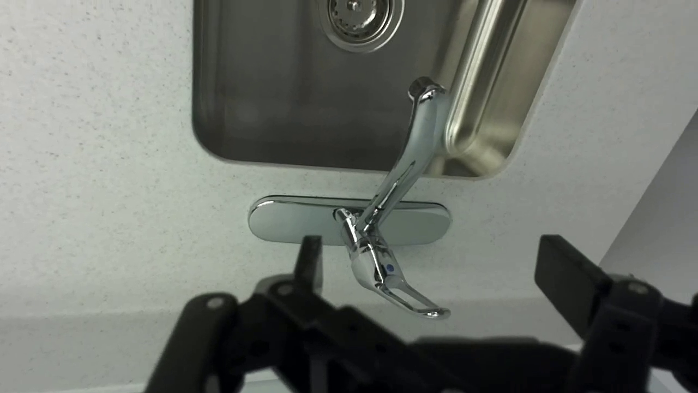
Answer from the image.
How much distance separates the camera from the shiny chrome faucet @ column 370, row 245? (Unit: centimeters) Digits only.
43.6

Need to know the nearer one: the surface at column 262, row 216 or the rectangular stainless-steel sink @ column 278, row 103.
surface at column 262, row 216

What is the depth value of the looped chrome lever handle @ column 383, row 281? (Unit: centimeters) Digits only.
40.3

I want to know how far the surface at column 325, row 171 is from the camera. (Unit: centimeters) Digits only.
45.2

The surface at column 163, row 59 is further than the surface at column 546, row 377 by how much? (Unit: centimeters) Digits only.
26.7

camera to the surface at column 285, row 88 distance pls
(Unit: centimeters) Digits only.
53.2

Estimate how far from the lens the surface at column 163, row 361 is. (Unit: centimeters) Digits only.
8.8

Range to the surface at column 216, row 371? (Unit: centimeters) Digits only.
8.8

